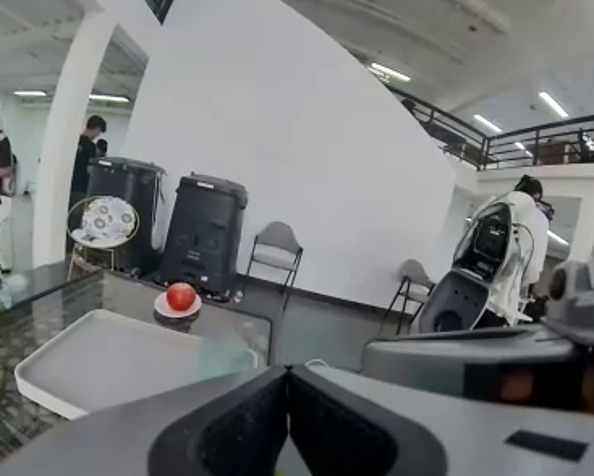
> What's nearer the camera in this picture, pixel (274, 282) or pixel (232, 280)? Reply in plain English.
Looks like pixel (232, 280).
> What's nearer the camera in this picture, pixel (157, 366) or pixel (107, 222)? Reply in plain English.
Looks like pixel (157, 366).
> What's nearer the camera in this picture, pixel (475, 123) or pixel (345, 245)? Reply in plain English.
Looks like pixel (345, 245).
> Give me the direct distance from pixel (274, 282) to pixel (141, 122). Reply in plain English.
Straight line: 2.34 meters.
